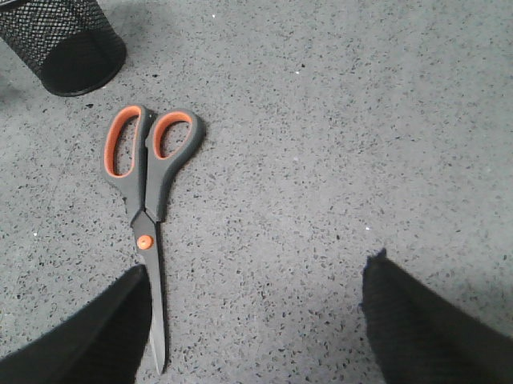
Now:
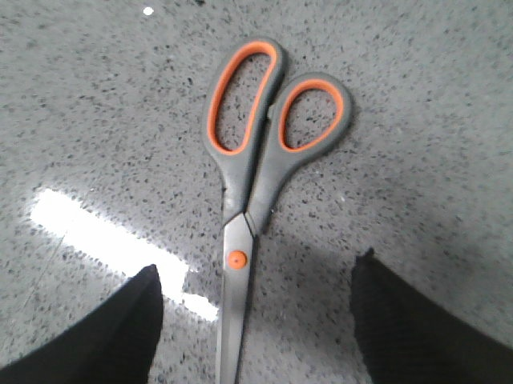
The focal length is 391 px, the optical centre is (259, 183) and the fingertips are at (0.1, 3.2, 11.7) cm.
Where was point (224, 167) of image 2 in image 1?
[121, 185]
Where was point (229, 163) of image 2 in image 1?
[125, 182]
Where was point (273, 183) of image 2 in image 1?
[158, 182]
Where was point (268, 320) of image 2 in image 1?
[182, 279]
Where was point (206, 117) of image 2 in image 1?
[104, 161]
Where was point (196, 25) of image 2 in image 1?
[90, 118]
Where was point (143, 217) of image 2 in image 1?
[74, 245]
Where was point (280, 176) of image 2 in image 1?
[161, 176]
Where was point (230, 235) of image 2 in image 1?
[136, 228]
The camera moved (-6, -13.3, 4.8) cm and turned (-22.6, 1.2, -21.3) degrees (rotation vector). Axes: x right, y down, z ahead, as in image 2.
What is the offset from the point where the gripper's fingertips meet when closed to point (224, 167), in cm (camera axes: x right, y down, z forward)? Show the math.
Same point in image 1: (121, 185)
Lens distortion: small
With the camera's turn undone = (121, 185) rotated by (22.6, -1.2, 21.3) degrees = (137, -35)
Disparity in y = -35 - 167 = -202 px
Pixels from centre = -35 - 183 = -218 px
Depth = (focal length * move down - pixels from centre * move ahead) / disparity = (391 * (-13.3) - (-218) * 4.8) / (-202) = (-5200.3 - (-1046.4)) / (-202) = -4153.9 / (-202) = 20.6 cm
Right of the camera = (x - centre x) * depth / focal length = (224 - 259) * 20.6 / 391 = -1.8 cm
Down from the camera = (y - centre y) * depth / focal length = (167 - 183) * 20.6 / 391 = -0.8 cm
From the fingertips = (right, down, depth) - fingertips = (-1.8, -0.8, 20.6) - (0.1, 3.2, 11.7) = (-1.9, -4.0, 8.9) cm
Between the fingers? no
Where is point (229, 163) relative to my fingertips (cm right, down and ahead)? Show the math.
Same point in image 1: (125, 182)
Lens distortion: small
With the camera's turn undone = (125, 182) rotated by (22.6, -1.2, 21.3) degrees = (142, -37)
Disparity in y = -37 - 163 = -200 px
Pixels from centre = -37 - 183 = -220 px
Depth = (focal length * move down - pixels from centre * move ahead) / disparity = (391 * (-13.3) - (-220) * 4.8) / (-200) = (-5200.3 - (-1056)) / (-200) = -4144.3 / (-200) = 20.7 cm
Right of the camera = (x - centre x) * depth / focal length = (229 - 259) * 20.7 / 391 = -1.6 cm
Down from the camera = (y - centre y) * depth / focal length = (163 - 183) * 20.7 / 391 = -1.1 cm
From the fingertips = (right, down, depth) - fingertips = (-1.6, -1.1, 20.7) - (0.1, 3.2, 11.7) = (-1.7, -4.3, 9.0) cm
Between the fingers? no
